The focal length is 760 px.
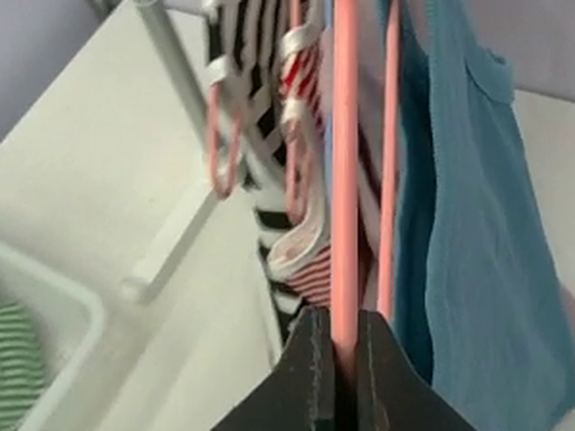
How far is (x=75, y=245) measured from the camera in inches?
33.82

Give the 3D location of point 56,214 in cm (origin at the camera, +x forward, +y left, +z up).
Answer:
(89.2, 26.4, 0.1)

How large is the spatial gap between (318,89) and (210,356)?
387 mm

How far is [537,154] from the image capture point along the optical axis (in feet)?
2.54

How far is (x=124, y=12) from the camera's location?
107.3 cm

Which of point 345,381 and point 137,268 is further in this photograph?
point 137,268

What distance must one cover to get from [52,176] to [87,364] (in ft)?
1.11

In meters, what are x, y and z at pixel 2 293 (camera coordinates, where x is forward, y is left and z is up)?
(0.790, 0.287, -0.079)

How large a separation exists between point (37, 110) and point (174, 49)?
368 mm

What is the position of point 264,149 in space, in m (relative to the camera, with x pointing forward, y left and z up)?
(0.505, 0.014, 0.044)

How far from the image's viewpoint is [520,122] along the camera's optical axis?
0.81 m

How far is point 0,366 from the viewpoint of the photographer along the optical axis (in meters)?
0.72

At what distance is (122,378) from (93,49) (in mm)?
490

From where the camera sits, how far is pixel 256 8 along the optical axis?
0.48m

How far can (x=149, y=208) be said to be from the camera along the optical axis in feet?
2.83

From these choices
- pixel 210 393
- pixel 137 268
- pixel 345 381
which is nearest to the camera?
pixel 345 381

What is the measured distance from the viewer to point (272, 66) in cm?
49.5

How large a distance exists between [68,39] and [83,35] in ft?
0.10

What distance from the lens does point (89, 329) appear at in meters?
0.66

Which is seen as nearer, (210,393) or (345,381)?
(345,381)

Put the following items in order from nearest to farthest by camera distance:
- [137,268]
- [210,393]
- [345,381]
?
[345,381], [210,393], [137,268]

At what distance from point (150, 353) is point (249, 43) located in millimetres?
390
